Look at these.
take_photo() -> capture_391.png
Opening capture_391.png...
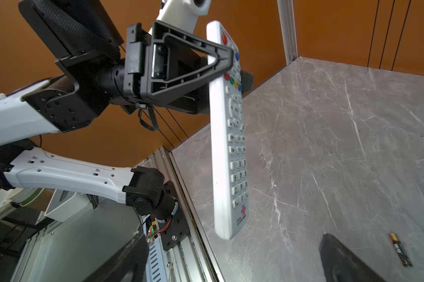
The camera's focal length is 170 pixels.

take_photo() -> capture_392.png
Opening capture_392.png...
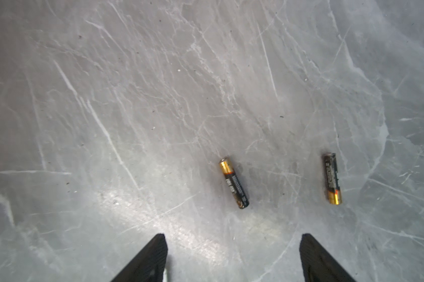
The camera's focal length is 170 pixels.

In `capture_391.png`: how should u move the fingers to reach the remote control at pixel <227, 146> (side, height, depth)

You'd move 0.006 m to the left, 0.021 m up and 0.071 m forward.

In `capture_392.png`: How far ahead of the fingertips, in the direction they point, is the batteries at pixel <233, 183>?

Roughly 0.055 m ahead of the tips.

